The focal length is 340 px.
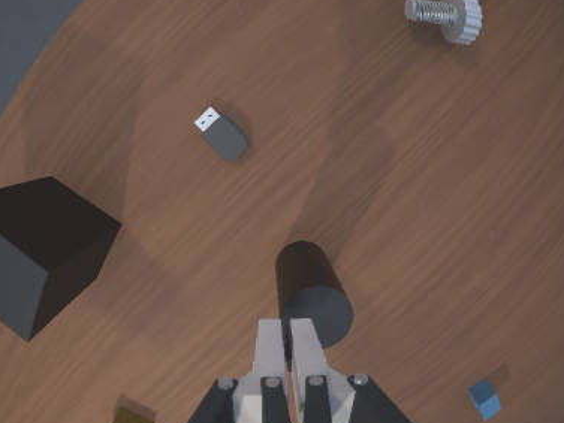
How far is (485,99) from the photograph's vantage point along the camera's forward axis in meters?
0.21

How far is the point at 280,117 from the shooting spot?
209mm

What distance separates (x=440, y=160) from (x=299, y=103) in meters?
0.11

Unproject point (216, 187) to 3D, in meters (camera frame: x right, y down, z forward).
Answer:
(-0.043, -0.016, 0.216)

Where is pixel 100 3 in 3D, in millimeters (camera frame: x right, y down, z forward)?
(-124, -152, 184)

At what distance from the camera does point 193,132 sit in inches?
8.18

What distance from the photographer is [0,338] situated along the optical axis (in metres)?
0.23

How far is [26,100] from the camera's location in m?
0.19

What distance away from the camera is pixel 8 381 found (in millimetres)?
243

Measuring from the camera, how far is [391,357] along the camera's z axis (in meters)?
0.25

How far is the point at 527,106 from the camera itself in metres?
0.21
